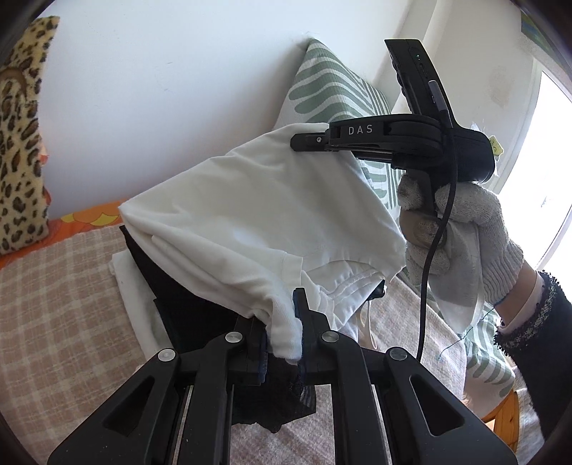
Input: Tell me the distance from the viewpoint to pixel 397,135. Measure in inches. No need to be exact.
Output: ~4 in
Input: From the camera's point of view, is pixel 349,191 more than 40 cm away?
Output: No
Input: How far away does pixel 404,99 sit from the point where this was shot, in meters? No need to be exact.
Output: ~0.77 m
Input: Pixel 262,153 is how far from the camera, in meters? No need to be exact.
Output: ~0.18 m
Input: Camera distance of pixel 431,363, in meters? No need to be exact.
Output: ~0.24 m
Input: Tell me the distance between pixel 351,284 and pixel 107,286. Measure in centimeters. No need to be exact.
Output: ~25 cm
